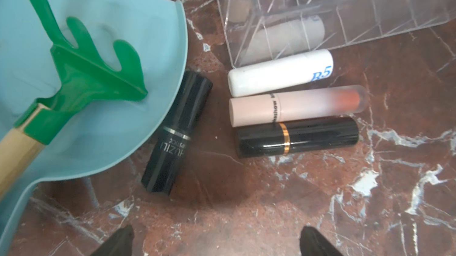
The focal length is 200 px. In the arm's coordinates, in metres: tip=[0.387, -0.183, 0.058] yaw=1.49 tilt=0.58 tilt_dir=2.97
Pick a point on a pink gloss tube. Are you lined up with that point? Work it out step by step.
Pink gloss tube: pixel (296, 108)
Where the gripper would land: (211, 207)
Gap right in the picture ≈ 0.056 m
Gap up in the picture ≈ 0.063 m
Picture right, in the arm's axes = (cos(yaw), sin(yaw)) = (cos(1.49), sin(1.49)) = (0.081, 0.997)
Picture up, in the arm's axes = (-sin(yaw), cos(yaw)) = (-0.997, 0.081)
Move = gap right × picture right + gap up × picture up = 0.056 × (0.081, 0.997) + 0.063 × (-0.997, 0.081) = (-0.058, 0.061) m
Goal = tip + move = (0.387, -0.183) + (-0.058, 0.061) = (0.329, -0.122) m
Length of the move = √((-0.058)² + 0.061²) = 0.084 m
Lined up (within 0.02 m)? 0.084 ≥ 0.02, so no
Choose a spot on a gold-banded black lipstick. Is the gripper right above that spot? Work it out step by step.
Gold-banded black lipstick: pixel (296, 137)
Where the gripper would land: (211, 207)
Gap right in the picture ≈ 0.055 m
Gap up in the picture ≈ 0.046 m
Picture right, in the arm's axes = (cos(yaw), sin(yaw)) = (cos(1.49), sin(1.49)) = (0.081, 0.997)
Picture up, in the arm's axes = (-sin(yaw), cos(yaw)) = (-0.997, 0.081)
Move = gap right × picture right + gap up × picture up = 0.055 × (0.081, 0.997) + 0.046 × (-0.997, 0.081) = (-0.041, 0.059) m
Goal = tip + move = (0.387, -0.183) + (-0.041, 0.059) = (0.346, -0.124) m
Length of the move = √((-0.041)² + 0.059²) = 0.072 m
Lined up (within 0.02 m)? 0.072 ≥ 0.02, so no
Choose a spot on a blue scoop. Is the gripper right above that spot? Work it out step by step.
Blue scoop: pixel (3, 36)
Where the gripper would land: (211, 207)
Gap right in the picture ≈ -0.143 m
Gap up in the picture ≈ 0.112 m
Picture right, in the arm's axes = (cos(yaw), sin(yaw)) = (cos(1.49), sin(1.49)) = (0.081, 0.997)
Picture up, in the arm's axes = (-sin(yaw), cos(yaw)) = (-0.997, 0.081)
Move = gap right × picture right + gap up × picture up = -0.143 × (0.081, 0.997) + 0.112 × (-0.997, 0.081) = (-0.123, -0.133) m
Goal = tip + move = (0.387, -0.183) + (-0.123, -0.133) = (0.264, -0.316) m
Length of the move = √((-0.123)² + (-0.133)²) = 0.181 m
Lined up (within 0.02 m)? 0.181 ≥ 0.02, so no
